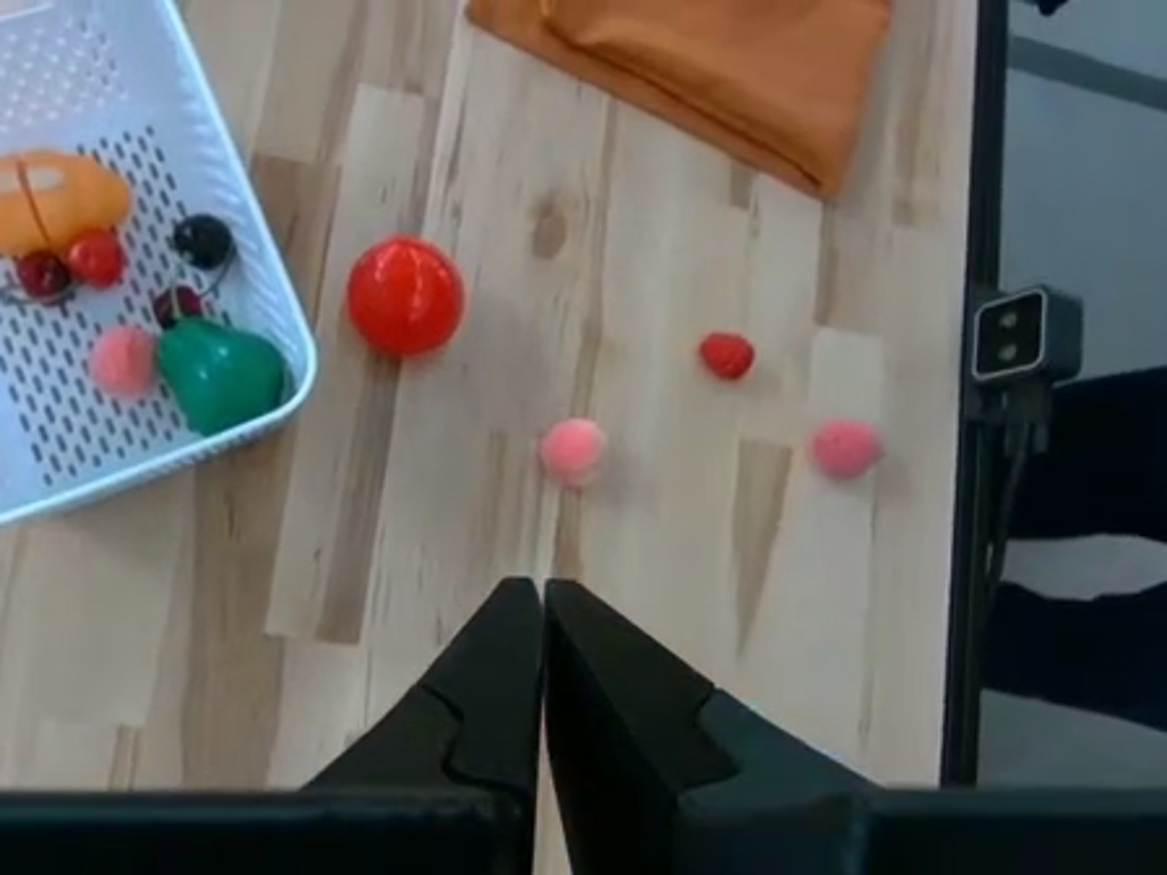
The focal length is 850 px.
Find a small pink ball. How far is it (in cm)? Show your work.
Location: (571, 444)
Endpoints: (573, 420), (573, 485)
Span in pixels = 485 - 420 = 65 px
Actual span ~ 3.2 cm
Depth = focal length * actual span / span in pixels = 850 * 3.2 / 65 = 41.8 cm
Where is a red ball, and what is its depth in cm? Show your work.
Location: (405, 277)
Endpoints: (406, 238), (406, 355)
Span in pixels = 355 - 238 = 117 px
Actual span ~ 5.3 cm
Depth = focal length * actual span / span in pixels = 850 * 5.3 / 117 = 38.5 cm
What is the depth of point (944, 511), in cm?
46.7
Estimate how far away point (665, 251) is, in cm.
45.1
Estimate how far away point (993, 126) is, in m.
0.507
